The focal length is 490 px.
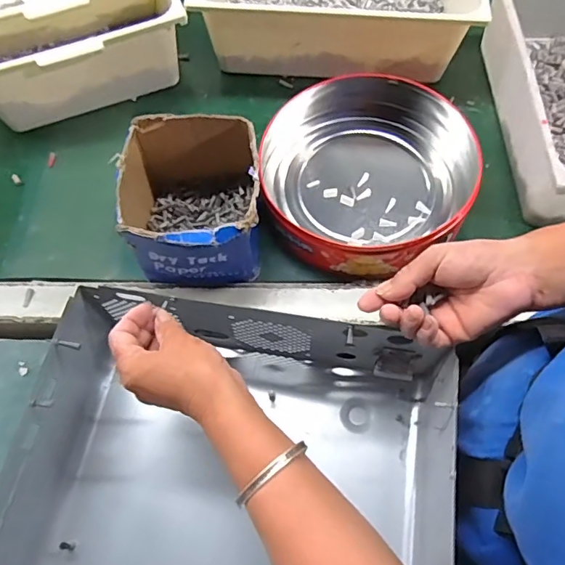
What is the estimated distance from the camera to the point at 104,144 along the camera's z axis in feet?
2.13

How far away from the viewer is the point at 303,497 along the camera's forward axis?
29.7 centimetres

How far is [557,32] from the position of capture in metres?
0.70

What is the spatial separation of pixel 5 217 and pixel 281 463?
48.3 cm

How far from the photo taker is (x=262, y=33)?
0.61 meters

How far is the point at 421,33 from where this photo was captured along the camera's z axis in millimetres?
589

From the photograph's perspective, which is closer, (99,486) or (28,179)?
(99,486)

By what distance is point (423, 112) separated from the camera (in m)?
0.64

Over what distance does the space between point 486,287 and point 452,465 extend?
0.13 metres

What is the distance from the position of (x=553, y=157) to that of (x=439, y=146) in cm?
17.1

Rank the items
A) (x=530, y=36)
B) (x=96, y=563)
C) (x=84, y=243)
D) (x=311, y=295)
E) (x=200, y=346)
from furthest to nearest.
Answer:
(x=530, y=36) → (x=84, y=243) → (x=311, y=295) → (x=96, y=563) → (x=200, y=346)

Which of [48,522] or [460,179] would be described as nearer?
[48,522]

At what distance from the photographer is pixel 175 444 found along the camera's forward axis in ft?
1.55

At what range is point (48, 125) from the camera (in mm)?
658

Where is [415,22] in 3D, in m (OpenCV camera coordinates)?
(0.154, -0.301, 0.571)

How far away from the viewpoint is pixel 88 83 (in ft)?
2.04

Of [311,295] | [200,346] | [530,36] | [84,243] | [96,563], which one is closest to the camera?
[200,346]

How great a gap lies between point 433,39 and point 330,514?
1.800ft

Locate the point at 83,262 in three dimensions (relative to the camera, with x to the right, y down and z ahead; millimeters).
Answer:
(-233, -23, 577)

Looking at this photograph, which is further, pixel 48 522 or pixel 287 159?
pixel 287 159

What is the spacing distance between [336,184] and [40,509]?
0.45 m

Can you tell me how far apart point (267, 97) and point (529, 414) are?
556mm

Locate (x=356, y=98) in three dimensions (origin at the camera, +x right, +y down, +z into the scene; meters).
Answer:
(0.098, -0.244, 0.655)
